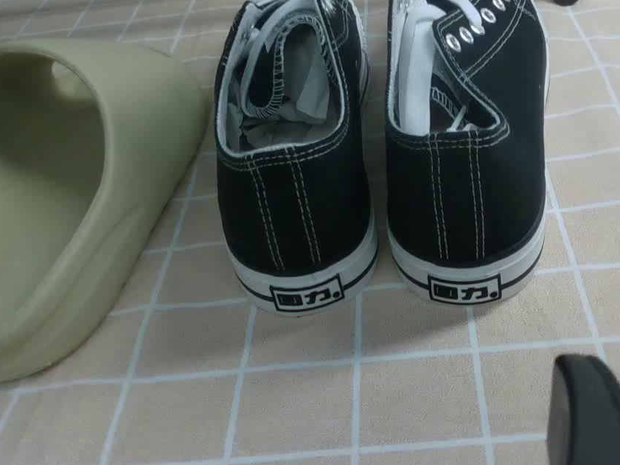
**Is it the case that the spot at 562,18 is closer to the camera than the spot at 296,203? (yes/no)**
no

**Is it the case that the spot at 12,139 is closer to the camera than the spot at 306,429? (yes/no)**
no

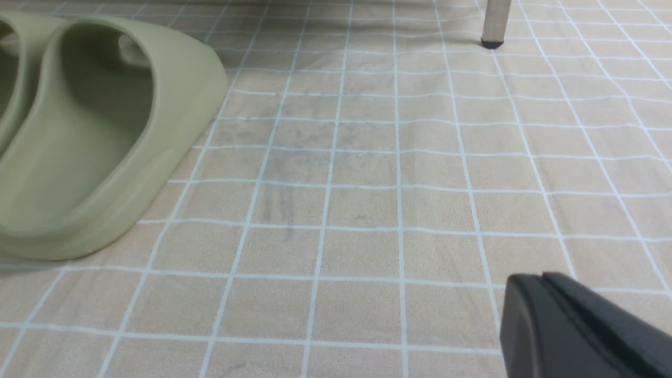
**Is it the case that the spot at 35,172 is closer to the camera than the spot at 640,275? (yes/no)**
no

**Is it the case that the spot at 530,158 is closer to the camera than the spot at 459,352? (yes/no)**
no

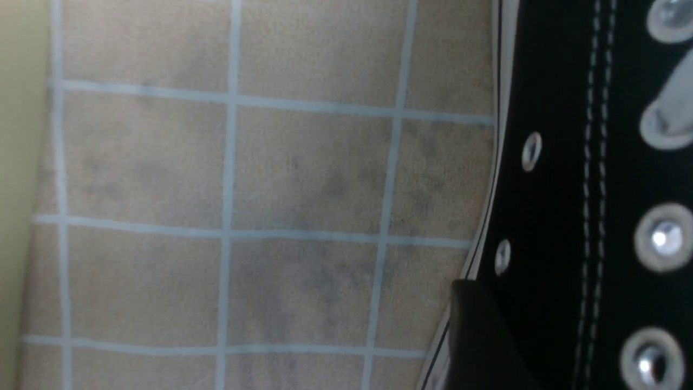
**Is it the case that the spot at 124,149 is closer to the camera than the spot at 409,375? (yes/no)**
yes

